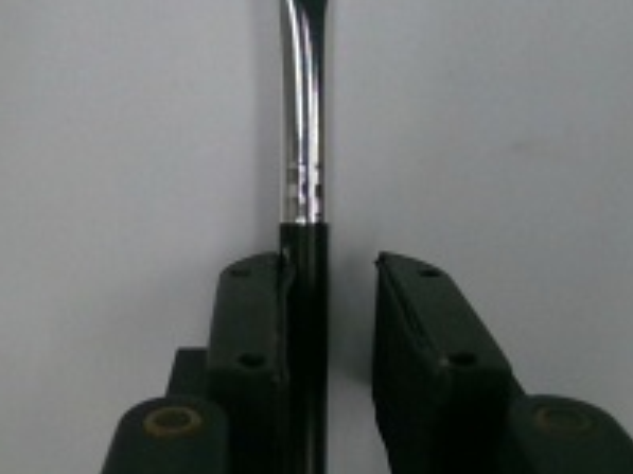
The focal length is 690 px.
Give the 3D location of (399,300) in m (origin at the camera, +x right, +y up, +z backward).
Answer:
(0.010, -0.008, -0.085)

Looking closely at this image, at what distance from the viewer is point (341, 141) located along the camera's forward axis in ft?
0.352

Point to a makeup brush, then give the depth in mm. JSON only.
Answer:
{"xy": [300, 132], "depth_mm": 104}

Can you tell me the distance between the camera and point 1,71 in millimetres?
103

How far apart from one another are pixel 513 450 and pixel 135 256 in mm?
64

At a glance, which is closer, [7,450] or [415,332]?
[415,332]

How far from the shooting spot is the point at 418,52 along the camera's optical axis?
4.24 inches

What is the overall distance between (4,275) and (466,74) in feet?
0.254

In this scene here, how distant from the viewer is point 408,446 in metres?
0.079

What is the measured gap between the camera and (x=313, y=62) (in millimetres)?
104

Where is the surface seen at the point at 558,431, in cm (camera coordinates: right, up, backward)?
(2.2, -1.8, -6.6)

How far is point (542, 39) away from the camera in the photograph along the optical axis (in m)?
0.109

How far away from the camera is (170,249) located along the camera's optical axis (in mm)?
106

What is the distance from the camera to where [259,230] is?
0.107 m

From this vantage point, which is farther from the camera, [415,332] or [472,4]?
[472,4]

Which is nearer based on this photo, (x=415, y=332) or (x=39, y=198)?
(x=415, y=332)

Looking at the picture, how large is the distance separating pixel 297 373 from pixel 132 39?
5.6 centimetres
